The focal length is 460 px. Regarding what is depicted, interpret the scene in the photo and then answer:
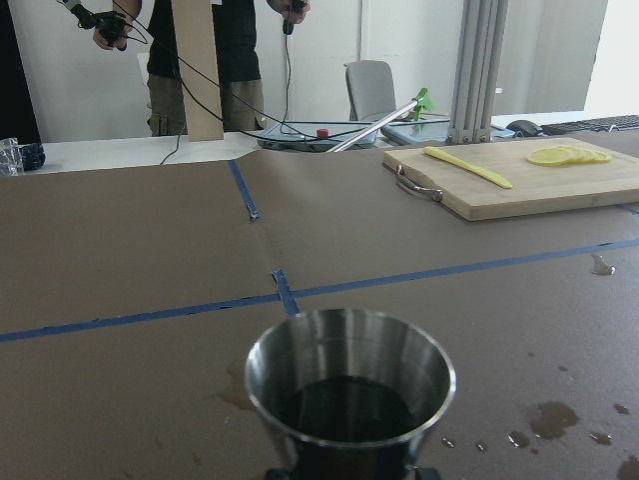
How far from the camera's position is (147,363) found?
0.286 meters

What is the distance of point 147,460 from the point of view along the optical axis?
0.732 ft

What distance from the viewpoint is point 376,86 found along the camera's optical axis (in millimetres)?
2184

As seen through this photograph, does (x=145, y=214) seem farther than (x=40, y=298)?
Yes

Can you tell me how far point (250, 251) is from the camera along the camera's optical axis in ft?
1.397

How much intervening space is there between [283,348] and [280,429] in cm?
3.1

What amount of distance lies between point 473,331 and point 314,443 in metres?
0.228

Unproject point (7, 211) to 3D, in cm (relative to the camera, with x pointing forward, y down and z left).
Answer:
(51.8, -3.5, 35.0)

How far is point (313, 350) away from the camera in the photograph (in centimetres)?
14.9

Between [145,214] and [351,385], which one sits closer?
[351,385]

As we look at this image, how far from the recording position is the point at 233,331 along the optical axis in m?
0.316

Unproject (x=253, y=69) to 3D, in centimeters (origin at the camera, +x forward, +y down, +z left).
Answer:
(161.3, -60.1, 23.2)

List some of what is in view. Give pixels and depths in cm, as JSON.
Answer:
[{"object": "little wine", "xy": [345, 405], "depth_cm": 15.1}]

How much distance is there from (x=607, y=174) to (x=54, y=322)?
24.16 inches

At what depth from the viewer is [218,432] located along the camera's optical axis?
0.782 ft

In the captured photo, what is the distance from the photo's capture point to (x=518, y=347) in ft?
0.980

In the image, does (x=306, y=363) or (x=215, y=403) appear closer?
(x=306, y=363)

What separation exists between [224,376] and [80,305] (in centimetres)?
14.4
